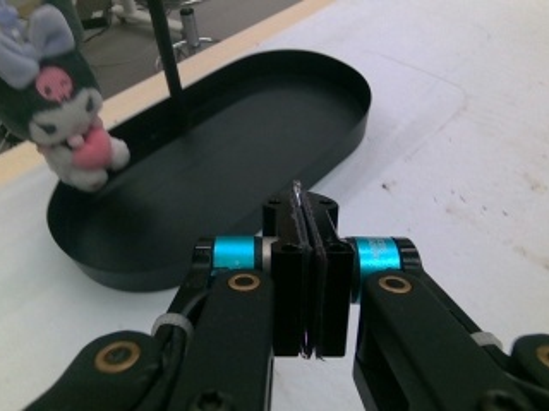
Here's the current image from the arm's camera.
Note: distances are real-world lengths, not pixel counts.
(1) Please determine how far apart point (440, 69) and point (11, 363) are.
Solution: 45.8 cm
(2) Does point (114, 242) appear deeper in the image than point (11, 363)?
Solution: yes
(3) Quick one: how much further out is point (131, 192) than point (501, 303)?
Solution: 6.8 cm
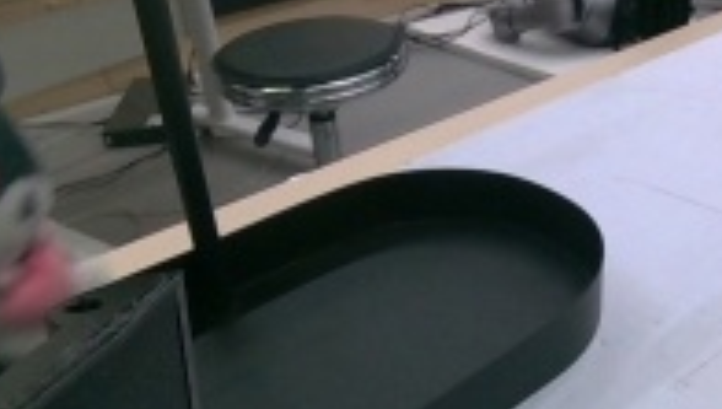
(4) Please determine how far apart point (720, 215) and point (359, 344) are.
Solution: 20.6 cm
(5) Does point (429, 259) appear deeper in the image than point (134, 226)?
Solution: no
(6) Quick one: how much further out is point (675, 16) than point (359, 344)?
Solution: 112.8 cm
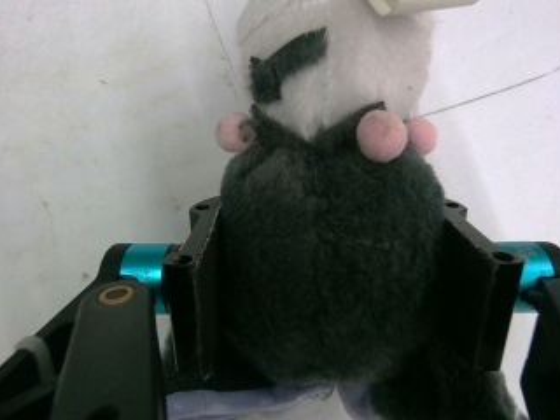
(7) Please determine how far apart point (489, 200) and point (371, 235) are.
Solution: 9.4 cm
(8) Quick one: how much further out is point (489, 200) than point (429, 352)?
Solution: 6.3 cm
